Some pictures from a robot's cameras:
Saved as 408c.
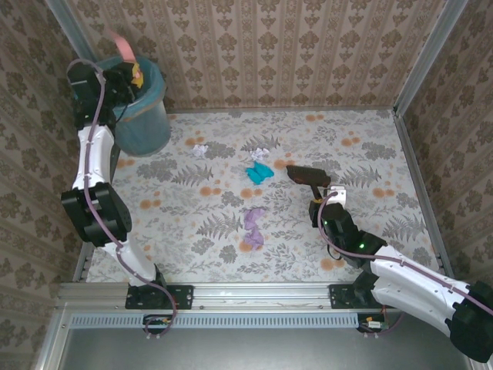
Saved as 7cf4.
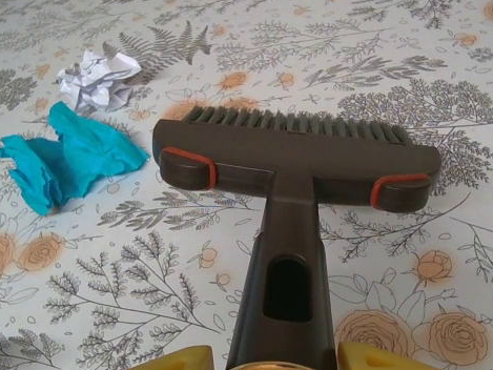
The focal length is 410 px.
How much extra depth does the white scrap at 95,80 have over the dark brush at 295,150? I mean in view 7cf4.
Depth difference is 15.4 cm.
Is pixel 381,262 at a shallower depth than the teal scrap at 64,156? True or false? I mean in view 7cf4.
true
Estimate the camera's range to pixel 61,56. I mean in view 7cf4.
It's roughly 43.8 cm from the lens.
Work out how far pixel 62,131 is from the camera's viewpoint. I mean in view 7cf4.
Roughly 31.8 cm from the viewpoint.
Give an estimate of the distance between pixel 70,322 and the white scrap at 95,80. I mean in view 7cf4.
I get 19.6 cm.
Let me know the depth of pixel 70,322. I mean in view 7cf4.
24.2 cm.
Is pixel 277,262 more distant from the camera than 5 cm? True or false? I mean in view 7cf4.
true
